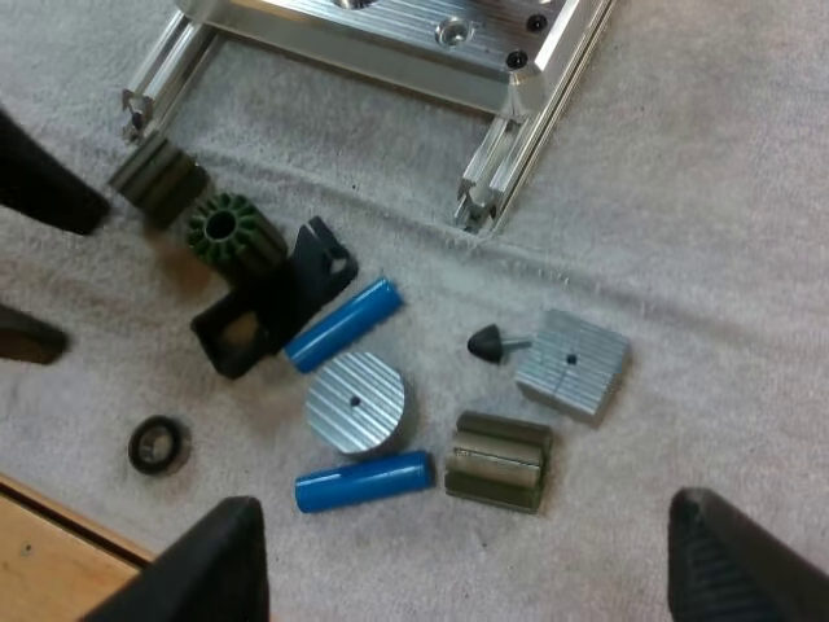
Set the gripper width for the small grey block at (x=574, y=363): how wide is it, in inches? Roughly 1.7 inches
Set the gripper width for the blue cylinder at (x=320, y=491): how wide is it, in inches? Roughly 0.7 inches
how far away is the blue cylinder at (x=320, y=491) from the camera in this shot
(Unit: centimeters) Roughly 36.9 centimeters
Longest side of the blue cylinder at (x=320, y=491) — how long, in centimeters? Roughly 6.6 centimeters
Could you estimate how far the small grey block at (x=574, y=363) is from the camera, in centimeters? Roughly 35.3 centimeters
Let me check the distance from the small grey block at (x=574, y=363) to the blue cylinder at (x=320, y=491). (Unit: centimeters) Roughly 13.2 centimeters
